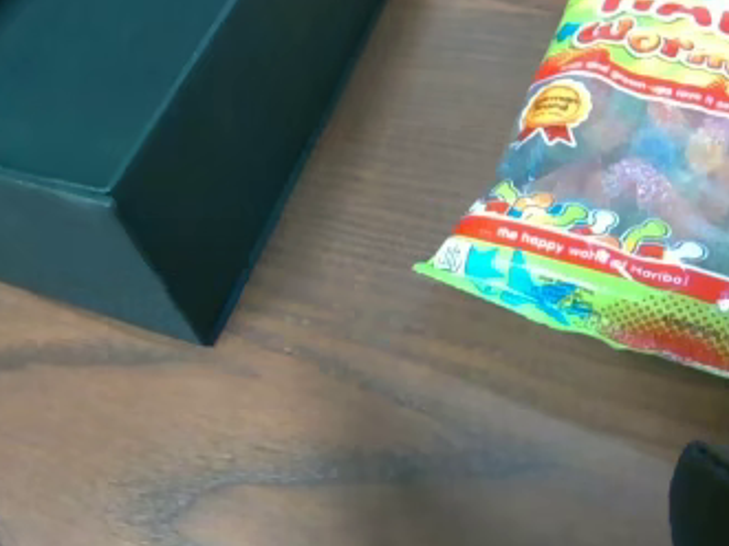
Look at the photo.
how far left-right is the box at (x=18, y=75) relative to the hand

Left by 0.135 meters.

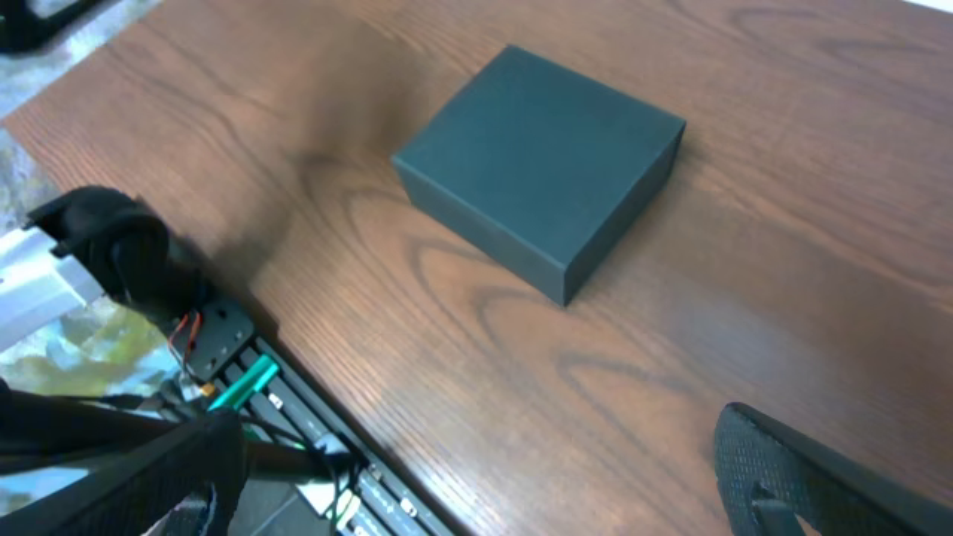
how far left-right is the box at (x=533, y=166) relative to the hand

Right by 0.052 meters.

